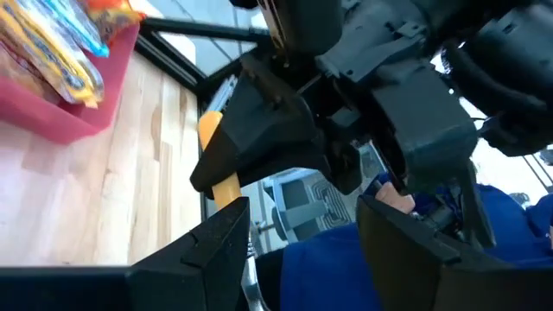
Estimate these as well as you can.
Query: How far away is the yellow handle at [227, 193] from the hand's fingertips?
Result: approx. 0.060m
